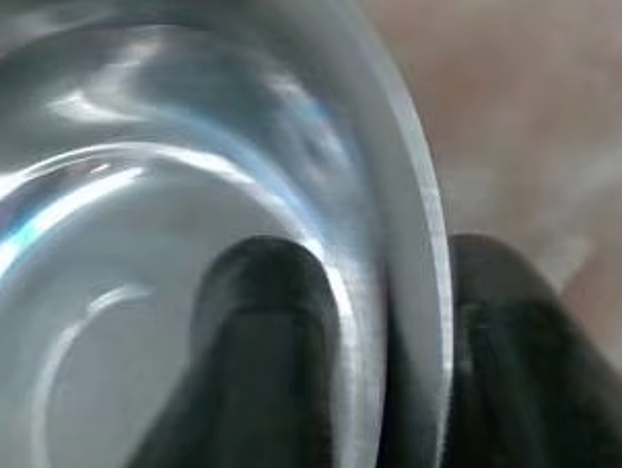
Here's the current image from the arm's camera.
Checking: how far is the spot at (250, 67) from my camera right now (meters)?
Answer: 0.129 meters
Find the distance between the spot at (194, 196) and the spot at (250, 67). Answer in meters.
Answer: 0.030 meters
Compute the depth of the spot at (579, 281) in camera coordinates. Answer in meters.
Answer: 0.128 meters
What's the range from the camera to the spot at (190, 392) (meters)?
Answer: 0.070 meters
depth from camera for the spot at (194, 196)
Answer in meters.
Answer: 0.149 meters
Tell me the distance between the spot at (579, 281) and the spot at (571, 106). Answer in meters.
Answer: 0.034 meters
Work out how far the spot at (571, 106) is from the camera's viewpoint. Answer in meters.
Answer: 0.144 meters
